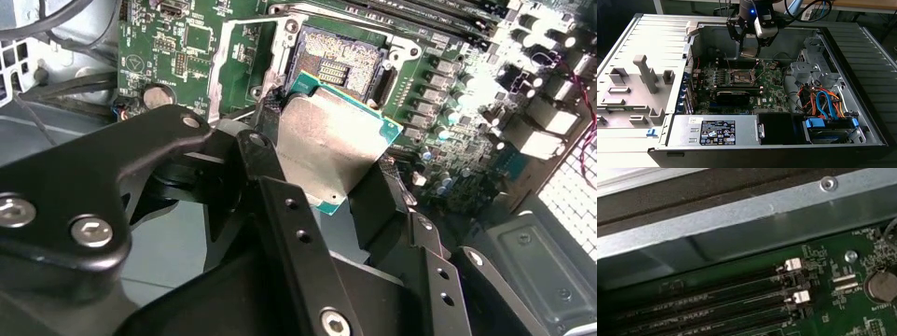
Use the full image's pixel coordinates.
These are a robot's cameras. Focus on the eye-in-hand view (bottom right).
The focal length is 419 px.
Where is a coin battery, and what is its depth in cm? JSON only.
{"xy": [882, 283], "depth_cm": 26.6}
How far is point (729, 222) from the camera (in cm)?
12.7
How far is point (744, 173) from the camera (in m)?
0.126
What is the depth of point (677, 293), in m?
0.274
